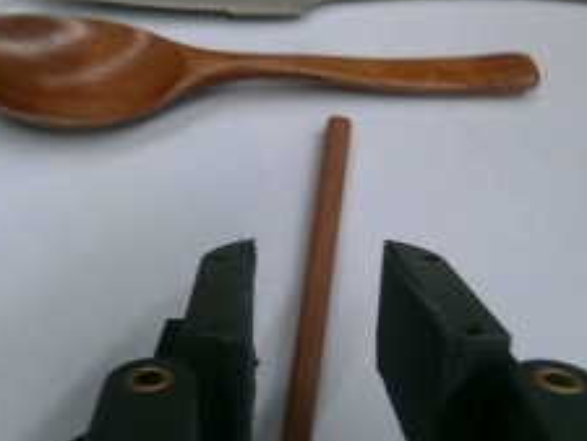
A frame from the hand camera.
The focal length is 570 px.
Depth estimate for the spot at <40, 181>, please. Close to 0.151 m.
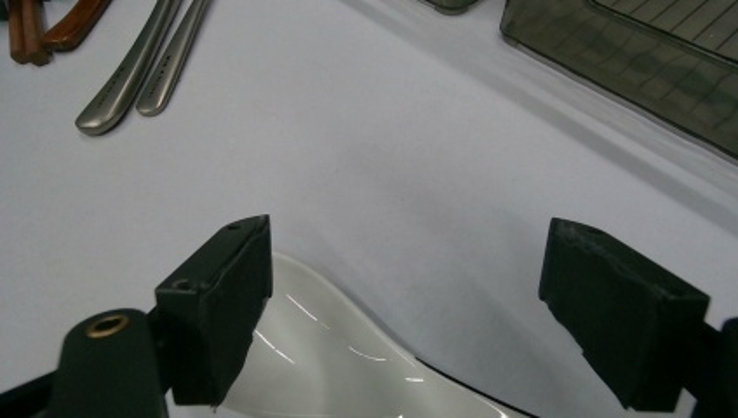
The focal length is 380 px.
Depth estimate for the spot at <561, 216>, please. Close to 0.133 m.
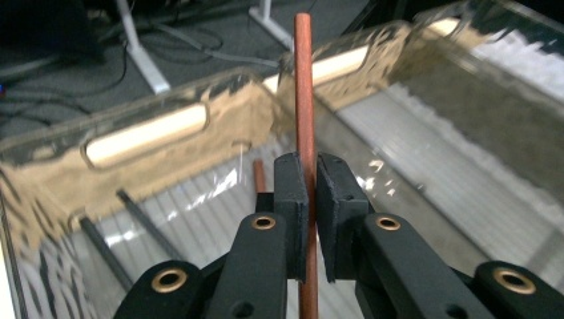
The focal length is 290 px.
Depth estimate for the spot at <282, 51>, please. Close to 1.554 m.
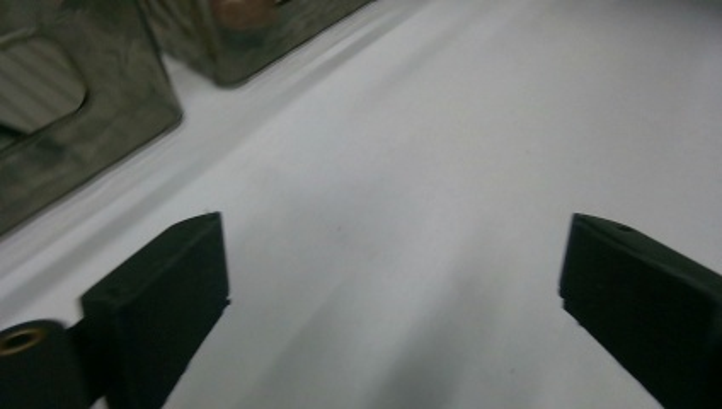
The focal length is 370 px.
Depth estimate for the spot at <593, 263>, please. Close to 0.081 m.
